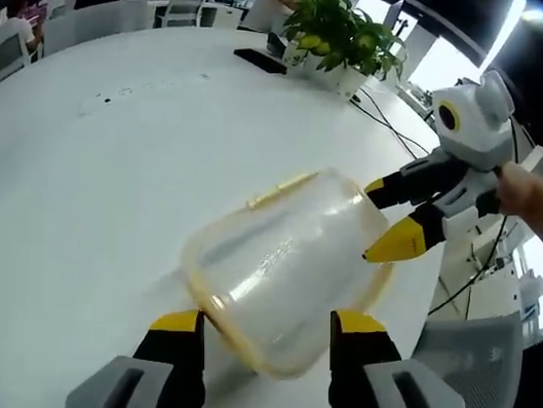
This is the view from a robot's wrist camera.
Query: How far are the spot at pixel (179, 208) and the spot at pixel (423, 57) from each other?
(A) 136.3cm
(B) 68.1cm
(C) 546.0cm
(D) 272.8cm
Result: C
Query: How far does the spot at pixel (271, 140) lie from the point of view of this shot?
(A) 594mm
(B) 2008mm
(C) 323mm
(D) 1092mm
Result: C
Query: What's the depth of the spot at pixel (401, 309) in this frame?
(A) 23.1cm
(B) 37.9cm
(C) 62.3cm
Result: A
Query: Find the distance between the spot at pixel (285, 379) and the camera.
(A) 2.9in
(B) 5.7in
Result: B
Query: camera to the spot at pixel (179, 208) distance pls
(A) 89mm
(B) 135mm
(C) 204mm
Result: C
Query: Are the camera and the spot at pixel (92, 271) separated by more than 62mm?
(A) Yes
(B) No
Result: A
